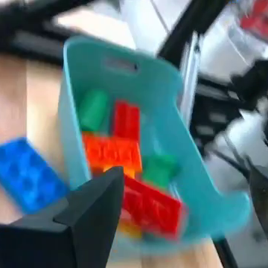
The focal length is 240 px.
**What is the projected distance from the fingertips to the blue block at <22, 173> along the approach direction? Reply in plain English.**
The gripper's remaining advance to be level with the blue block at <22, 173> is 7.2 centimeters.

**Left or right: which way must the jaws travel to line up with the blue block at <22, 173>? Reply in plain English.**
To bring the tool in line with the blue block at <22, 173>, nudge it left.

